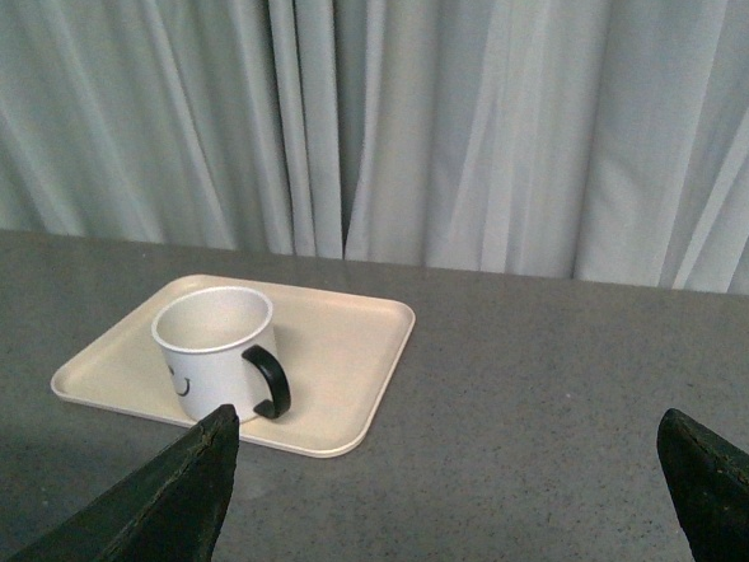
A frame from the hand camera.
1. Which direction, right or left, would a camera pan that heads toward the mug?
left
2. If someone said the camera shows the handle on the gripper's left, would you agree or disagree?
agree
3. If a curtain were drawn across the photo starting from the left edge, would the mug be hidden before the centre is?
yes
